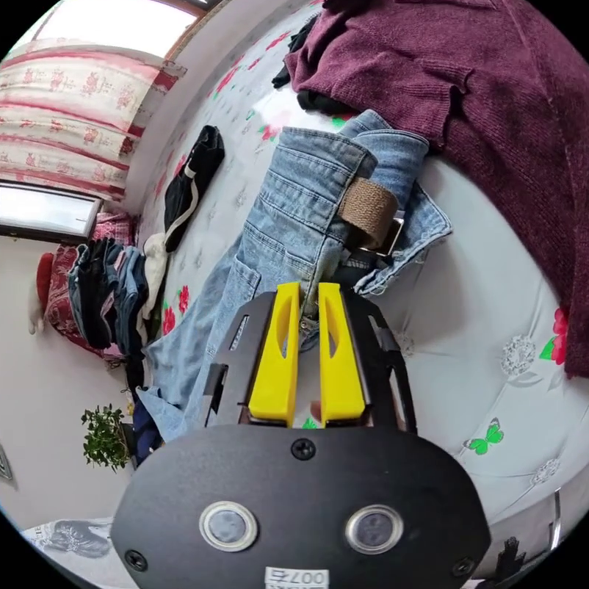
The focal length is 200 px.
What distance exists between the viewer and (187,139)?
3.428 feet

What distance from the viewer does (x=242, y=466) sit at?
42mm

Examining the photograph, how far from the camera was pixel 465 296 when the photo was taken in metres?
0.162

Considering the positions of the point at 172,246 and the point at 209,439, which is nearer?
the point at 209,439

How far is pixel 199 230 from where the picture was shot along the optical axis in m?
0.627

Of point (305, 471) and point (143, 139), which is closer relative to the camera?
point (305, 471)

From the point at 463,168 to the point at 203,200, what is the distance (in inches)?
28.76

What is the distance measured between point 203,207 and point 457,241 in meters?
0.717

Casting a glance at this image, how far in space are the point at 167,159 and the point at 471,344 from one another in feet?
7.107

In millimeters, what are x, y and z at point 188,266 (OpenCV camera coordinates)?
(-369, -94, 656)

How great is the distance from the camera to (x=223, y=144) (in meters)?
0.614

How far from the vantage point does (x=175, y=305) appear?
71.4 centimetres

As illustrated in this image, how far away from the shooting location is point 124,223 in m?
1.769

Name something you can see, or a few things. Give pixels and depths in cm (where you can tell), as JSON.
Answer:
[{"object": "tan woven belt", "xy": [369, 211]}, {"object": "big maroon knit sweater", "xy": [501, 92]}, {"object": "black garment", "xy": [192, 172], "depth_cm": 58.1}]

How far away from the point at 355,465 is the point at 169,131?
7.735 feet

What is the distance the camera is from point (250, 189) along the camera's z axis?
45.0 centimetres

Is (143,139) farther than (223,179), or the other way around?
(143,139)

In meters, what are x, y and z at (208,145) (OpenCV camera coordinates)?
(-0.297, -0.506, 0.559)
